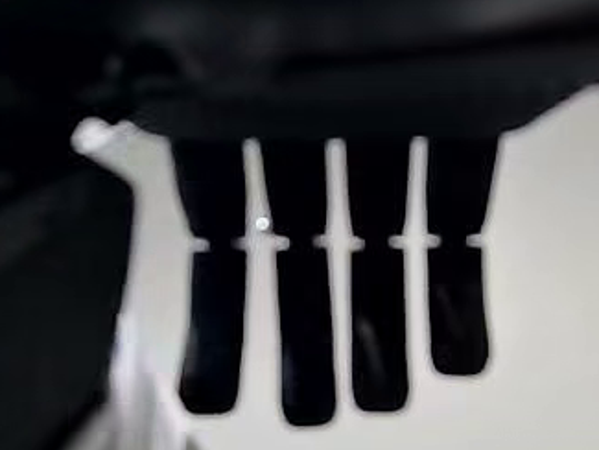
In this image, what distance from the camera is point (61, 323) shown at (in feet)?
0.22

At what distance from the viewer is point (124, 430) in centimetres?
7.6

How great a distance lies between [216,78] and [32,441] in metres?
0.05

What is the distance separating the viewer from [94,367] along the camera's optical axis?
0.239ft

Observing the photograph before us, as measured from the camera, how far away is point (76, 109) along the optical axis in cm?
6.3

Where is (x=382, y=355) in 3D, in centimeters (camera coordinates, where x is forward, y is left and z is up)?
(12.0, -1.8, -2.9)

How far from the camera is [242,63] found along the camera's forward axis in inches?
2.21

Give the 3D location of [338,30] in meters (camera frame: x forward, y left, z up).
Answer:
(0.052, -0.004, 0.018)

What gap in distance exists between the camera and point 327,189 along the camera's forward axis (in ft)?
0.36

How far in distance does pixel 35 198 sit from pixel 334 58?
34mm

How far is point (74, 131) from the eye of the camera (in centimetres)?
6.6

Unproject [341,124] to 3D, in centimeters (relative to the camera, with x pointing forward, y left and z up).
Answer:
(7.2, -0.6, 1.3)

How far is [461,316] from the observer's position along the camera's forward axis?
116 mm

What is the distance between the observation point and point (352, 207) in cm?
11.4

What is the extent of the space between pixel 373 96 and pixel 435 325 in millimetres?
70

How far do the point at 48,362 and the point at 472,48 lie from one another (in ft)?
0.19

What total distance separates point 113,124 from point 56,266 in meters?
0.02

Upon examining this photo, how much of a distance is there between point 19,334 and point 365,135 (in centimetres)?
4.8
